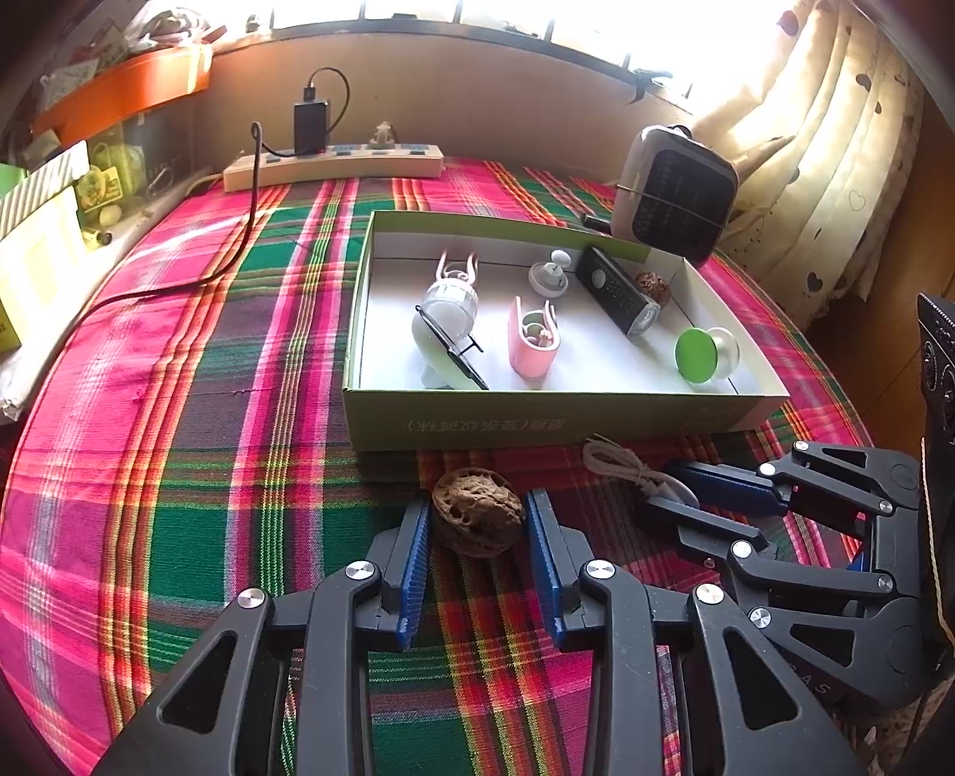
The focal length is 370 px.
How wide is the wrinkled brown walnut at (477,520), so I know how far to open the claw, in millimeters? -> Looks like 28 millimeters.
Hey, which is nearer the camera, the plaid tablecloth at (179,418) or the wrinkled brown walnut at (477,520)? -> The wrinkled brown walnut is nearer the lens.
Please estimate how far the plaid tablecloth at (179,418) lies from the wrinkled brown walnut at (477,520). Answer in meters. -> Around 0.140 meters, point to point.
